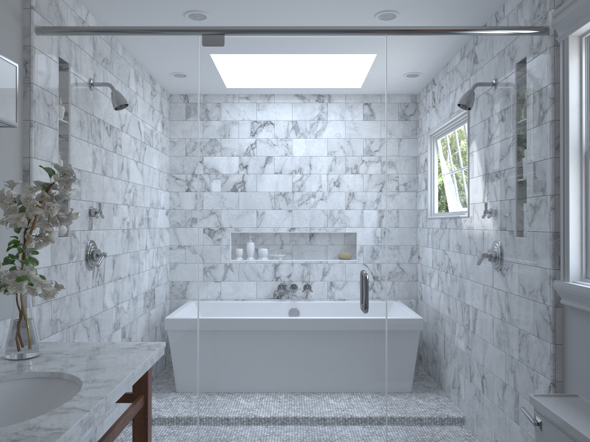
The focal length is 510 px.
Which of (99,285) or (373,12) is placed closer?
(373,12)

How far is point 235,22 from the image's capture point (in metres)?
2.98

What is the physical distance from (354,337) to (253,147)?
305 centimetres

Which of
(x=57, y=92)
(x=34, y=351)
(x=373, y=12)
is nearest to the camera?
(x=34, y=351)

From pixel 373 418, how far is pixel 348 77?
4649 mm

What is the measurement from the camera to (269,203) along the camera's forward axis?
6636mm

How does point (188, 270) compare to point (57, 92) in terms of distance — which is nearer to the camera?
point (57, 92)

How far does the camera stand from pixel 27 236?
1.86 meters

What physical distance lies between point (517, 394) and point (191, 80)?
551cm

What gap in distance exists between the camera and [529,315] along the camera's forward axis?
183 inches

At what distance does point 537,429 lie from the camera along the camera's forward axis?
1.88 metres

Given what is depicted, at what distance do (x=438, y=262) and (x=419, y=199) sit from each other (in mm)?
1117

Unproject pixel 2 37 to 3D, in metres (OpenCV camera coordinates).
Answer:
(-1.18, -0.74, 2.06)

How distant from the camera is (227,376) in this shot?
517 centimetres

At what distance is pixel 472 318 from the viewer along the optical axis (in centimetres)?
513

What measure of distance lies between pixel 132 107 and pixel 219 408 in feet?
12.6

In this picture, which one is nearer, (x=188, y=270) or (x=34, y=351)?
(x=34, y=351)

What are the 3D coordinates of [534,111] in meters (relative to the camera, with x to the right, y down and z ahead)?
(2.61, -1.20, 5.58)

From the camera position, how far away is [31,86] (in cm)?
222

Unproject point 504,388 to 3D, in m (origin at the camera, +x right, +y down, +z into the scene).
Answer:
(1.88, 1.51, 4.59)

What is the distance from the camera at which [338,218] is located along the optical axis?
6562mm

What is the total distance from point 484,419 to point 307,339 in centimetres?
180

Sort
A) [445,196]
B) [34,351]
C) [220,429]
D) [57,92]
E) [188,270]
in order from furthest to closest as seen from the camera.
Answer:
1. [445,196]
2. [188,270]
3. [57,92]
4. [220,429]
5. [34,351]
